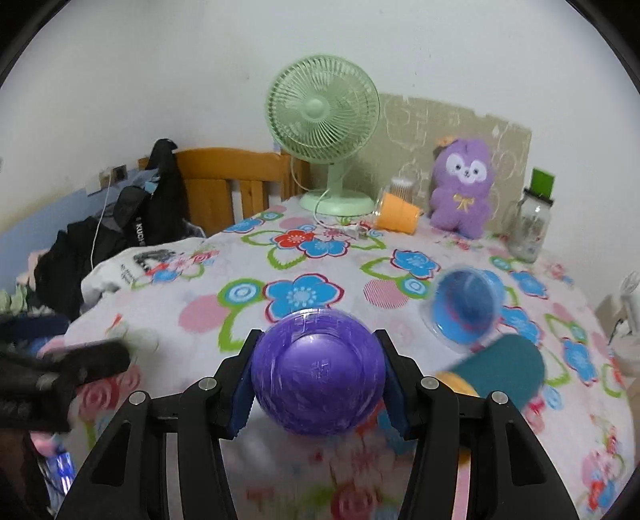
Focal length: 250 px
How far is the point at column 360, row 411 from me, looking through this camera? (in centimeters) Approximately 8.2 centimeters.
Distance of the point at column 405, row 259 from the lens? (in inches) Approximately 13.4 inches.
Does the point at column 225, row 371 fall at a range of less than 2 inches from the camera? No.
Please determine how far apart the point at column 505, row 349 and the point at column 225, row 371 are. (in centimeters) Approximately 17.2 centimeters.
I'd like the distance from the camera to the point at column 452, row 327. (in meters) Approximately 0.219 meters.
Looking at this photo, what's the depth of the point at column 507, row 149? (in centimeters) Approximately 38.5 centimeters.
